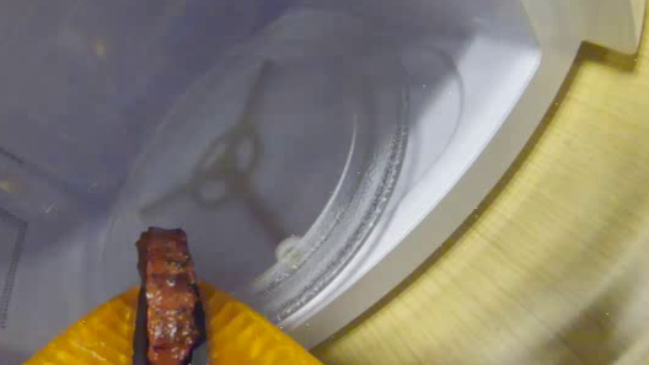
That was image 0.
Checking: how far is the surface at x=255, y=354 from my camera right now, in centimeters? 9.5 cm
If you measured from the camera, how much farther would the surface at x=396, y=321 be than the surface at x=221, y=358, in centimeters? 8.9 cm
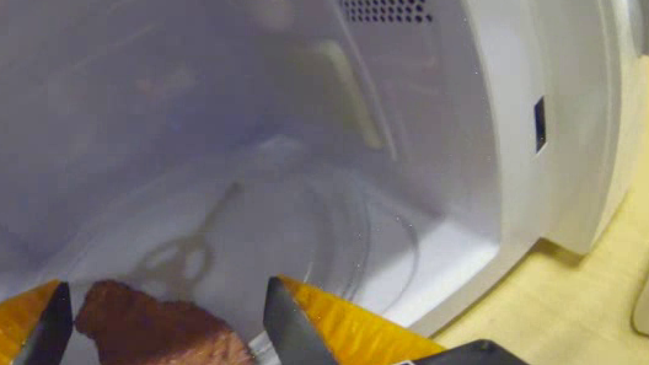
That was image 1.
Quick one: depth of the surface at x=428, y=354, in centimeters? 10.3 cm
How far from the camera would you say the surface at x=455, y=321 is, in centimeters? 19.0 cm
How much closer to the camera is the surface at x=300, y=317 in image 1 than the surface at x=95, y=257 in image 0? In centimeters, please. 9.3 cm
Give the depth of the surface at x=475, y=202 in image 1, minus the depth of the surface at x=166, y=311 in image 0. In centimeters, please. 8.8 cm
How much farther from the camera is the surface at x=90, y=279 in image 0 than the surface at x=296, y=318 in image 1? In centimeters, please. 7.1 cm
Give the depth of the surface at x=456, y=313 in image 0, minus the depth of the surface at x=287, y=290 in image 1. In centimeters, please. 2.8 cm
